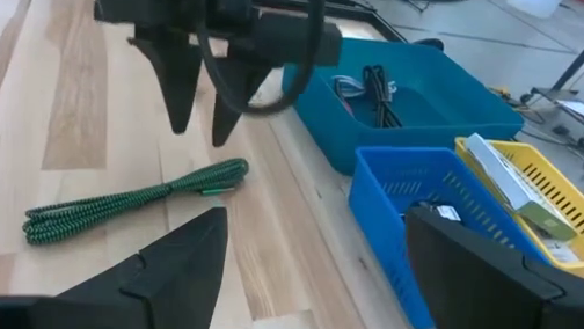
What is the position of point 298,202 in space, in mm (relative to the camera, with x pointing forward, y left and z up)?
(340, -5, -34)

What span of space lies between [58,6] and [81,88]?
193 mm

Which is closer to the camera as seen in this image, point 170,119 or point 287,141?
point 170,119

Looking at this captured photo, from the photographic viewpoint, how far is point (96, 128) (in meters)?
0.335

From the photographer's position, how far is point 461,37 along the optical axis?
3854mm

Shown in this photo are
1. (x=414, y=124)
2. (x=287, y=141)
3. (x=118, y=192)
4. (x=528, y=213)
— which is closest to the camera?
(x=118, y=192)

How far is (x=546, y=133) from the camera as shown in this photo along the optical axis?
2.728 m

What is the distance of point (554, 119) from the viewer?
9.586 ft

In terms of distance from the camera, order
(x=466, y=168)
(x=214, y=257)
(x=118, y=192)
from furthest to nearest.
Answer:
(x=466, y=168) → (x=118, y=192) → (x=214, y=257)

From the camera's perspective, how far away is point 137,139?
0.339 m

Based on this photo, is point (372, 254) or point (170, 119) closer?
point (170, 119)

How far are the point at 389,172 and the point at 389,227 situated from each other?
0.083 meters

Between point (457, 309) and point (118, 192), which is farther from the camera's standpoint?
point (118, 192)

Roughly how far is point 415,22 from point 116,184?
4.138m

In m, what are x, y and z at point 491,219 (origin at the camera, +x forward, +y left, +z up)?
(0.320, -0.168, -0.046)

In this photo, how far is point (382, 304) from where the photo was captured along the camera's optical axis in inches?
11.28

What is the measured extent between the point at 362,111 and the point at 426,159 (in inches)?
5.74

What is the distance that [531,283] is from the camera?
0.064m

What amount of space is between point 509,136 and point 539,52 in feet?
14.591

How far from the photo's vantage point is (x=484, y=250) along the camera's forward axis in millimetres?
78

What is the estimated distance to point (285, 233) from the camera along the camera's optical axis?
1.018ft

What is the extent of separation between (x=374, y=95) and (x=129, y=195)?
0.323 m

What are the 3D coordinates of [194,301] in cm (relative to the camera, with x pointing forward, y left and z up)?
(7.9, 2.1, -2.9)
